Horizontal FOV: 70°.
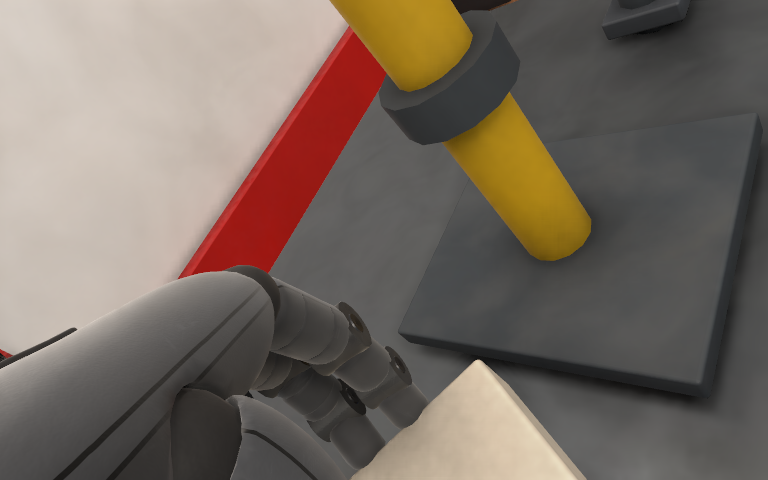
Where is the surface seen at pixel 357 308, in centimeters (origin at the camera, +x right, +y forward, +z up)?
(-1.9, 38.8, -4.8)

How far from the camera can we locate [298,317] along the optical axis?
145mm

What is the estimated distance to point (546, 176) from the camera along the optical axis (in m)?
0.247

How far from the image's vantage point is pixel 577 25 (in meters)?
0.431

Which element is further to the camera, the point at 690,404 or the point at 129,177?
the point at 129,177

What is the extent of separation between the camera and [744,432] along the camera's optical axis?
20.2cm

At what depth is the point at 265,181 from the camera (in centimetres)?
153.7

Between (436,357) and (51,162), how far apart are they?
1224 mm

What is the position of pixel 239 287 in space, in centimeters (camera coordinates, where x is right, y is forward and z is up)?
(-3.1, 11.9, -1.0)

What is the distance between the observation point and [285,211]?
5.189 ft

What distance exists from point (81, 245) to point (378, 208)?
42.45 inches

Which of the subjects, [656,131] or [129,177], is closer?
[656,131]

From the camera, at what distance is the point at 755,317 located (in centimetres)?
22.4

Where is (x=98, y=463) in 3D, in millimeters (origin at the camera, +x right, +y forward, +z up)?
(-33, 63, -26)

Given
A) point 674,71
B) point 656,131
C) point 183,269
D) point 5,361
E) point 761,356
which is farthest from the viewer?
point 183,269

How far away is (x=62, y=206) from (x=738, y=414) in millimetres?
1358

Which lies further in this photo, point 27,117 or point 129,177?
point 129,177

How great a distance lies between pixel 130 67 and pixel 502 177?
53.34 inches

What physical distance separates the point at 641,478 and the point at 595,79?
26.5cm

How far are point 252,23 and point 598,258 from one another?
60.45 inches

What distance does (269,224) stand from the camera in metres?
1.545

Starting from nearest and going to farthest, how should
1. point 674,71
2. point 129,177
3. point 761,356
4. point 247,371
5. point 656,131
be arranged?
point 247,371, point 761,356, point 656,131, point 674,71, point 129,177

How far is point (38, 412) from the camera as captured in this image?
6.4cm
